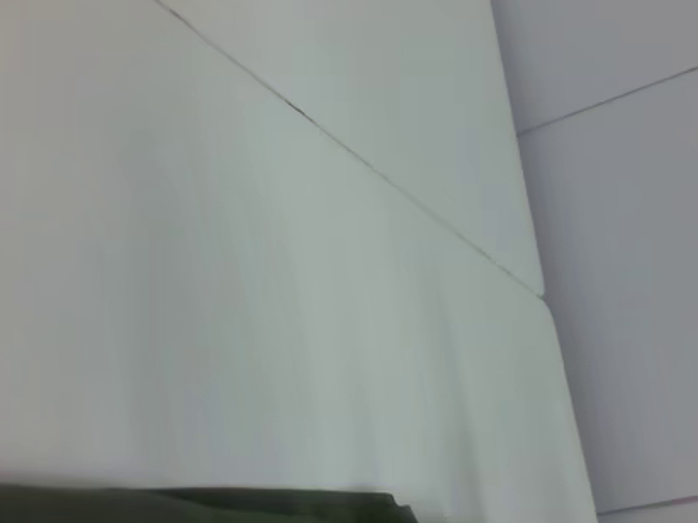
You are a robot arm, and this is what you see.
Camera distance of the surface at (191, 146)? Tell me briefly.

Its depth is about 46 cm.

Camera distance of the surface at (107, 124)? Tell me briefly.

Its depth is about 41 cm.

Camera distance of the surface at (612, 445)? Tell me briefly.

Its depth is about 95 cm.

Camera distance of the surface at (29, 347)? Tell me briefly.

Its depth is about 33 cm.

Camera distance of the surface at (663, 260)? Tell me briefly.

Its depth is about 97 cm.

